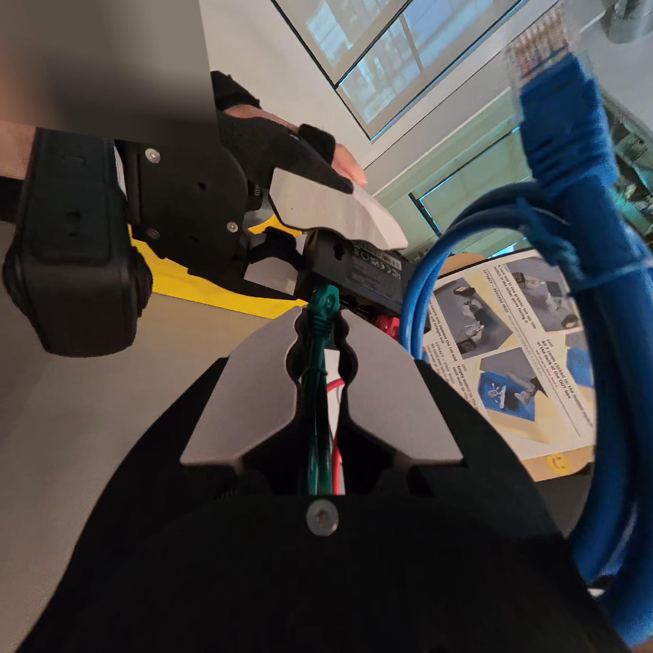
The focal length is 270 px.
Question: what's the real distance the green plug @ 324,300 to the switch @ 367,279
Tell me briefly.
Answer: I'd say 3.5 cm.

Question: What's the z-distance of the switch @ 367,279 from the camera? Tell me briefly.
Answer: Roughly 15.6 cm from the viewpoint.

Question: Would you say point 590,316 or the green plug @ 324,300 is farther from the camera? Tell me briefly.
Answer: Looks like the green plug @ 324,300.

